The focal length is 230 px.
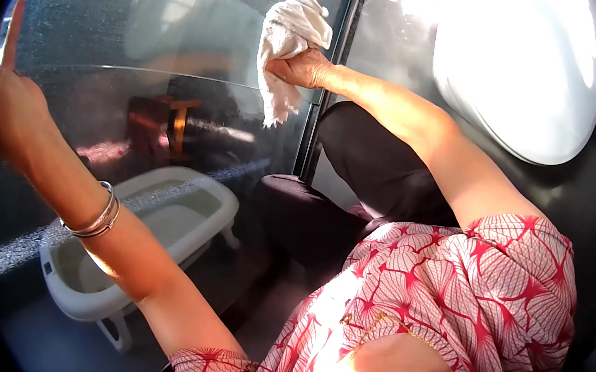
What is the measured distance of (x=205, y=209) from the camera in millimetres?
890

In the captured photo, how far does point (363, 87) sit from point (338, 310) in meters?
0.297

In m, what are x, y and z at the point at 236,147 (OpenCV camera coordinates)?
(-0.230, -0.139, 0.829)

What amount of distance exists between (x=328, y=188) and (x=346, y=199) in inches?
2.75

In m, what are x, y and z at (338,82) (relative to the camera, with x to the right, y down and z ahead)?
(0.061, -0.163, 0.333)

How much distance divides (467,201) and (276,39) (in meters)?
0.335

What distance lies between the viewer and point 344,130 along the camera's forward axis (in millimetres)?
399

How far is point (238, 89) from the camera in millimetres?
395

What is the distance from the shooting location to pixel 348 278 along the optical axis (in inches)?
9.46

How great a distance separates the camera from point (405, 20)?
505mm

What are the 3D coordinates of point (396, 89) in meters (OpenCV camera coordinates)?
(0.137, -0.136, 0.285)

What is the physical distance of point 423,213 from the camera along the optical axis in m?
0.349

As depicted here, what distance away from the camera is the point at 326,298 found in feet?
0.734

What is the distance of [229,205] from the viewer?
762 mm

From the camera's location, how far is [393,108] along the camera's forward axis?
0.937 ft
